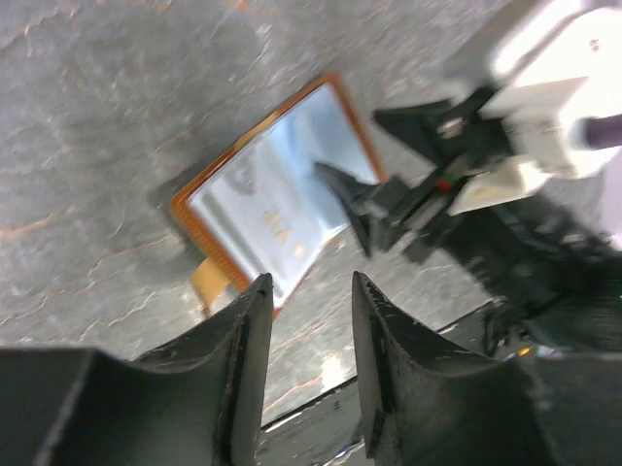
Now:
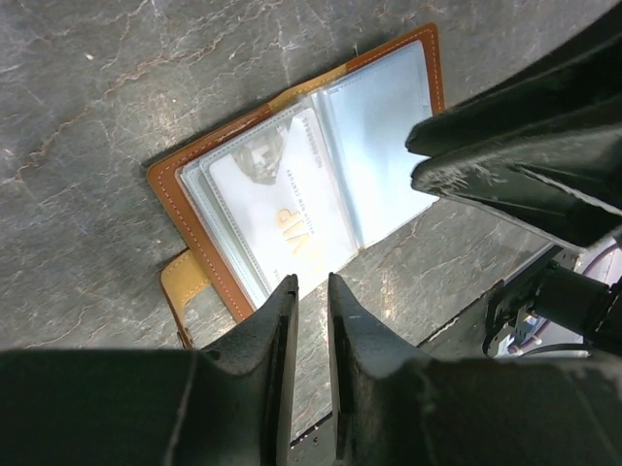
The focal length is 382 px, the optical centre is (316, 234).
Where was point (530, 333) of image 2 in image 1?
hidden
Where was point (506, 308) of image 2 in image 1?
[500, 327]
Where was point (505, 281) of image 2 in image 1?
[496, 303]
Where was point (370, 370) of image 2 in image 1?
on the gripper
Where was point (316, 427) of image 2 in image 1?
[337, 390]
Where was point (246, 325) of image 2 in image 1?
on the gripper
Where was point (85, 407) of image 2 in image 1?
on the gripper
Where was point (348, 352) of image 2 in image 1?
on the gripper
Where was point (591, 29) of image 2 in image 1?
moved
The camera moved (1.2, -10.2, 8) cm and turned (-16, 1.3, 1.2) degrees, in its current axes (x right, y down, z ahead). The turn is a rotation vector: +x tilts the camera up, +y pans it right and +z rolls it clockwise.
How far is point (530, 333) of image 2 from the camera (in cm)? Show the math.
In image 1: hidden, so can't triangulate
Estimated depth ~ 47.1 cm
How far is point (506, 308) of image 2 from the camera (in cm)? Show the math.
In image 1: (500, 327)
Lens distortion: small
Corrected for the turn = (500, 327) rotated by (16, -1.3, -1.2) degrees = (486, 215)
Shift in y = 215 - 308 = -93 px
Pixels from centre = 215 - 234 = -19 px
Depth = (focal length * move down - pixels from centre * move ahead) / shift = (382 * (-10.2) - (-19) * 8) / (-93) = (-3896.4 - (-152)) / (-93) = -3744.4 / (-93) = 40.3 cm
